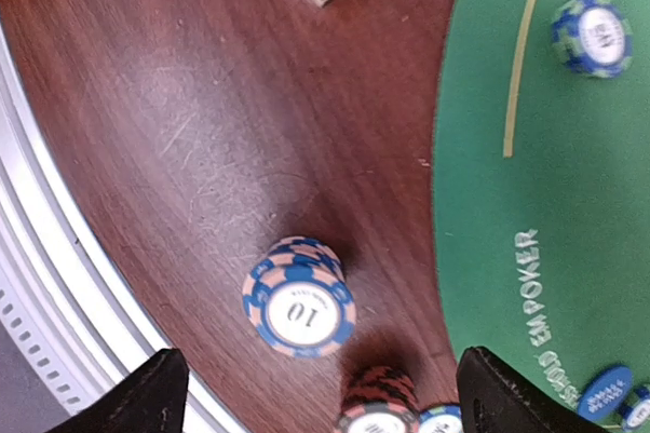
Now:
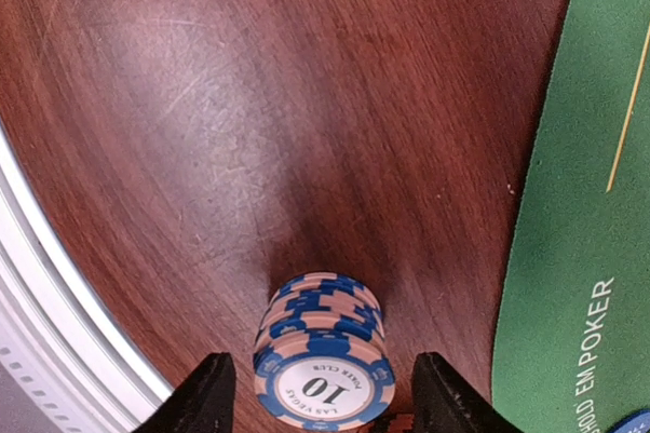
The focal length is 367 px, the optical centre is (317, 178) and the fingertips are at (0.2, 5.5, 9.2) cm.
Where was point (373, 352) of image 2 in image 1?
[331, 276]
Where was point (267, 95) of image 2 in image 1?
[247, 113]
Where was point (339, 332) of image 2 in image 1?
[304, 263]
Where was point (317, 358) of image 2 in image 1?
[293, 284]
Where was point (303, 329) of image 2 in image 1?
[280, 265]
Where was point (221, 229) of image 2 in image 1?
[220, 209]
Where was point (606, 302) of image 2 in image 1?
[535, 252]
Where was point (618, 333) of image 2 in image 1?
[558, 281]
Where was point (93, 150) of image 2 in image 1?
[126, 161]
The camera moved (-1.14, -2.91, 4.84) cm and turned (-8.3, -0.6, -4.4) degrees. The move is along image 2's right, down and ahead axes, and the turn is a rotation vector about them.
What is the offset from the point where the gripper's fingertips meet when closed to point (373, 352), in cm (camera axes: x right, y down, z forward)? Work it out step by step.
Same point in image 1: (331, 276)
Lens distortion: too large to triangulate
Depth ≈ 8.7 cm
Right of the camera ≈ 1.4 cm
Down from the camera ≈ 4.5 cm
From the fingertips = (right, down, depth) − fingertips = (1.4, 4.5, 8.7) − (0.2, 5.5, 9.2) = (1.2, -1.0, -0.5) cm
Between the fingers? maybe
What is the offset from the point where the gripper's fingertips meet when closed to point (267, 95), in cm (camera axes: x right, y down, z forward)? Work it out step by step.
Same point in image 1: (247, 113)
Lens distortion: small
With the camera's turn undone = (247, 113) rotated by (8.3, 0.6, 4.4) degrees = (256, 51)
Disparity in y = 51 − 95 = -44 px
Pixels from centre = 51 − 178 = -127 px
Depth = (focal length × move down − pixels from centre × move ahead) / disparity = (367 × (-2.91) − (-127) × 4.84) / (-44) = (-1067.97 − (-614.68)) / (-44) = -453.29 / (-44) = 10.3 cm
Right of the camera = (x − centre x) × depth / focal length = (267 − 317) × 10.3 / 367 = -1.4 cm
Down from the camera = (y − centre y) × depth / focal length = (95 − 178) × 10.3 / 367 = -2.3 cm
From the fingertips = (right, down, depth) − fingertips = (-1.4, -2.3, 10.3) − (0.2, 5.5, 9.2) = (-1.6, -7.8, 1.1) cm
Between the fingers? no
